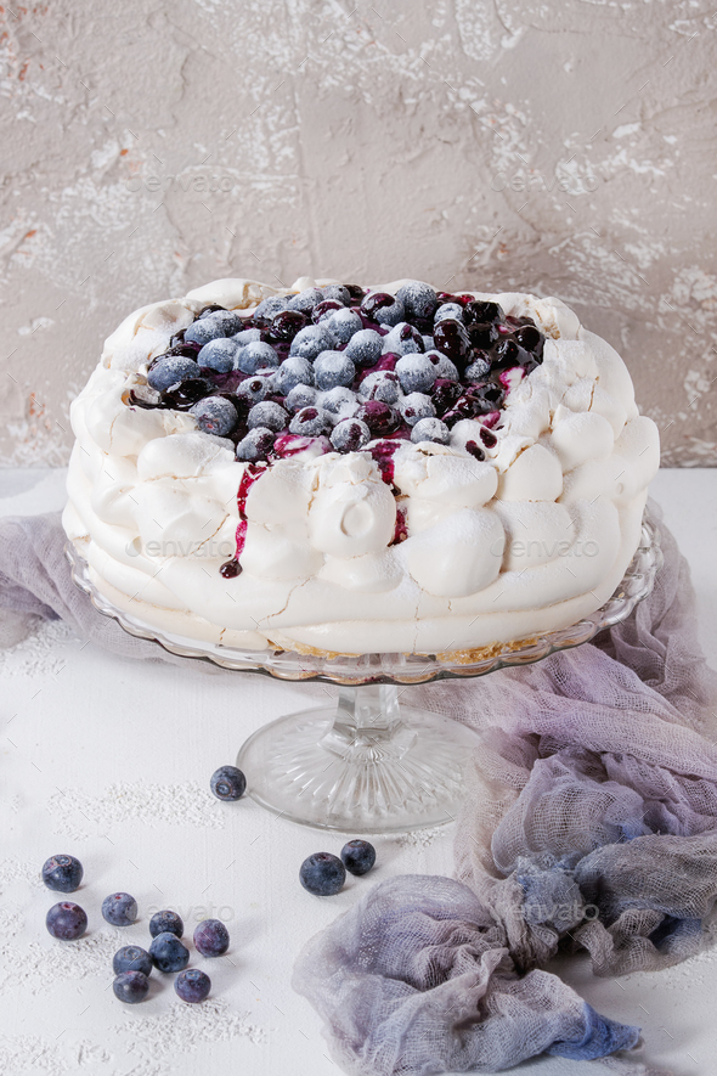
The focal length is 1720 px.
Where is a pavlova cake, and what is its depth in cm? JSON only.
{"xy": [355, 468], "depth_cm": 60.7}
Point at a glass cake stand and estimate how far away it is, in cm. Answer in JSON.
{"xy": [368, 717], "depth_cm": 73.5}
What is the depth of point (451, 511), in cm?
61.1
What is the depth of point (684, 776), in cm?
66.6
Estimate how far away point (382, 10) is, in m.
0.858
